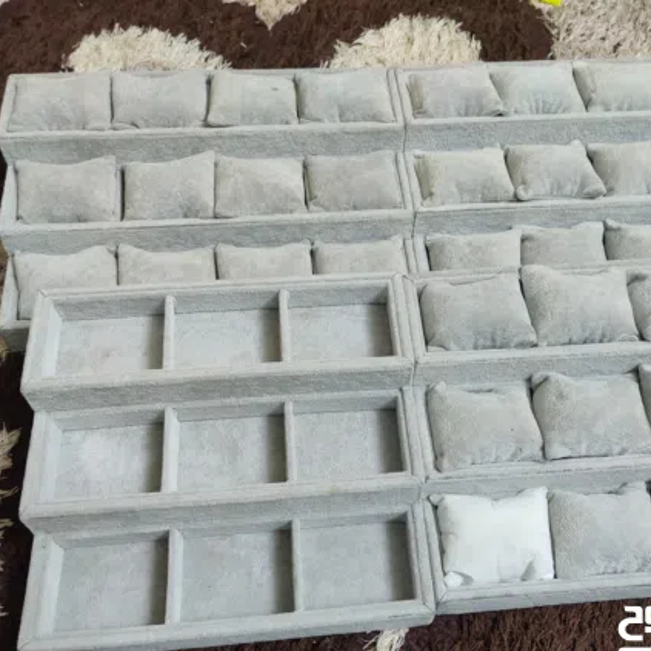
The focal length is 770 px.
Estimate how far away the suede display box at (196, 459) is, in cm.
59.6
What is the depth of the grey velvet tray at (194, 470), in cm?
59.6
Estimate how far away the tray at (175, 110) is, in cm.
76.7
